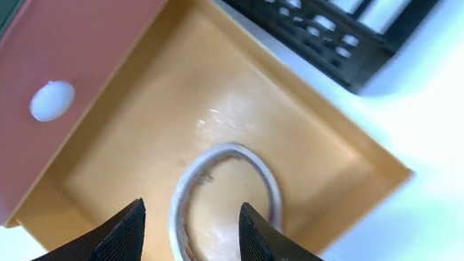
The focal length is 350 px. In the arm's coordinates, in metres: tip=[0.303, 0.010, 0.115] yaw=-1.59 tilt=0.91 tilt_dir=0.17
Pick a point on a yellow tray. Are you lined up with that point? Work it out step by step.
Yellow tray: pixel (198, 86)
Going straight down, the gripper lands at: (231, 193)
Offset right in the image ≈ -0.024 m
Offset up in the image ≈ 0.078 m
Image right, in the arm's axes = (cos(yaw), sin(yaw)) = (cos(-1.59), sin(-1.59)) = (-0.019, -1.000)
Image up, in the arm's axes = (-sin(yaw), cos(yaw)) = (1.000, -0.019)
Move = offset right * image right + offset up * image up = -0.024 * (-0.019, -1.000) + 0.078 * (1.000, -0.019) = (0.078, 0.023) m
Goal = tip + move = (0.303, 0.010) + (0.078, 0.023) = (0.381, 0.033) m
Length of the move = sqrt(0.078^2 + 0.023^2) = 0.081 m
Lined up (within 0.02 m)? 0.081 >= 0.02, so no
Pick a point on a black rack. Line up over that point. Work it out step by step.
Black rack: pixel (331, 35)
Going straight down, the gripper lands at: (231, 193)
Offset right in the image ≈ 0.061 m
Offset up in the image ≈ 0.086 m
Image right, in the arm's axes = (cos(yaw), sin(yaw)) = (cos(-1.59), sin(-1.59)) = (-0.019, -1.000)
Image up, in the arm's axes = (-sin(yaw), cos(yaw)) = (1.000, -0.019)
Move = offset right * image right + offset up * image up = 0.061 * (-0.019, -1.000) + 0.086 * (1.000, -0.019) = (0.085, -0.063) m
Goal = tip + move = (0.303, 0.010) + (0.085, -0.063) = (0.388, -0.053) m
Length of the move = sqrt(0.085^2 + (-0.063)^2) = 0.106 m
Lined up already (within 0.02 m)? 0.106 >= 0.02, so no
